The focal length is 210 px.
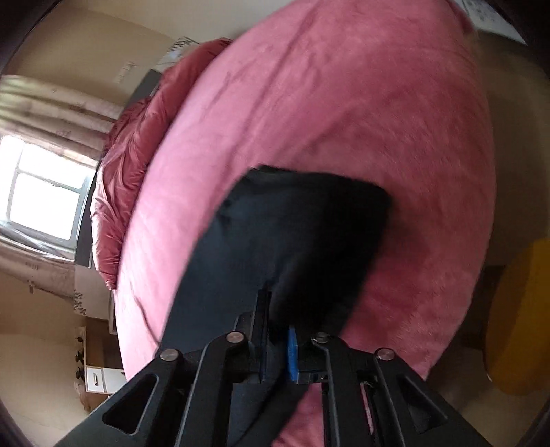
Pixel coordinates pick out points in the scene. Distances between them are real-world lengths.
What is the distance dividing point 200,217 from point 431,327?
0.934 ft

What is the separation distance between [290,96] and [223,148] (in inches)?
5.13

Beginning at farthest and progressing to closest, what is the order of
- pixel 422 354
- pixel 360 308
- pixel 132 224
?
pixel 132 224 > pixel 360 308 > pixel 422 354

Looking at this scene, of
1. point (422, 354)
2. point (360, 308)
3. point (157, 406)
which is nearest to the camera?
point (157, 406)

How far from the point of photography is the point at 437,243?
106 millimetres

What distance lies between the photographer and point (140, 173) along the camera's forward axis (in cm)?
91.7

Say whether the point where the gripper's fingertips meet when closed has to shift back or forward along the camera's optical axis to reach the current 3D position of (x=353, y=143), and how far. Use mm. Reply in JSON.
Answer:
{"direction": "forward", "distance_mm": 38}

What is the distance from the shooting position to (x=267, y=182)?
19.1 centimetres

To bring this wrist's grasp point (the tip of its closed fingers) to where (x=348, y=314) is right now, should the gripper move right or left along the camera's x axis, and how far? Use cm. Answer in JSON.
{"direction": "right", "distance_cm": 4.9}

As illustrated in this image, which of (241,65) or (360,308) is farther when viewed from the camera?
(241,65)

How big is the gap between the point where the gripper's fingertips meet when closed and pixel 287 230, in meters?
0.049

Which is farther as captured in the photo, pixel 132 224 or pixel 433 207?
pixel 132 224

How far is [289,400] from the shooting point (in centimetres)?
13.3

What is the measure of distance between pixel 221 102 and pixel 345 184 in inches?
15.48

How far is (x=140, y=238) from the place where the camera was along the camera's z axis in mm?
582

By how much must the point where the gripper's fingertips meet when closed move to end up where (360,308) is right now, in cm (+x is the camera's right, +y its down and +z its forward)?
(5.9, 1.0, 0.2)

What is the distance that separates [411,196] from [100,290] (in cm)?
236.1

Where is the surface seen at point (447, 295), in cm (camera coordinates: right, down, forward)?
(10.6, 3.4, 9.4)

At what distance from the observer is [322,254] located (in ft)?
0.428

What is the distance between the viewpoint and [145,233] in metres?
0.528

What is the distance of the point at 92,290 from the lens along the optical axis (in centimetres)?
150.5

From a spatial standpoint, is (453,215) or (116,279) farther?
(116,279)

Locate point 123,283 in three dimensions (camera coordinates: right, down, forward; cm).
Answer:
(-61.8, 18.1, 71.9)

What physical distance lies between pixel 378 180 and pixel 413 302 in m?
0.093

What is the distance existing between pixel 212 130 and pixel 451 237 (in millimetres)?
401

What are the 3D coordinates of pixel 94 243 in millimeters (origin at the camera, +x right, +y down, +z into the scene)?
(-1061, 18, 947)

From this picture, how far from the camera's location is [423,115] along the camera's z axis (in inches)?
4.86
